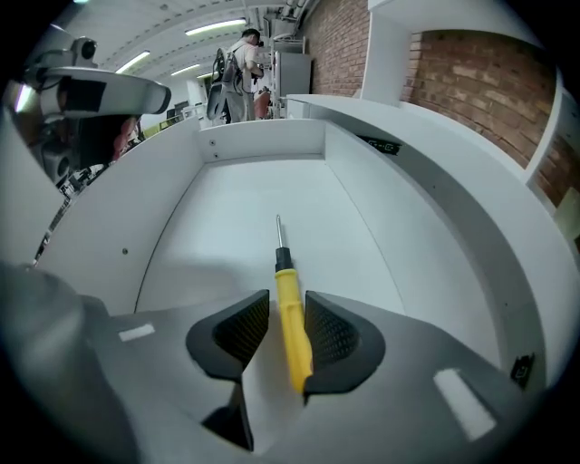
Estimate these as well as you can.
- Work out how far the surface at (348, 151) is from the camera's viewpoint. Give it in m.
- 0.188 metres
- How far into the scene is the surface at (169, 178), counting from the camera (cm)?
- 19.1 centimetres
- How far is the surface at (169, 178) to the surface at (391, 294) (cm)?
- 37.4 centimetres
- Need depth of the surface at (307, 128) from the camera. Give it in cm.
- 25.9 centimetres
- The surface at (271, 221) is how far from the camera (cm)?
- 18.6 centimetres
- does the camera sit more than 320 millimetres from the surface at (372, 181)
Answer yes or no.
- No
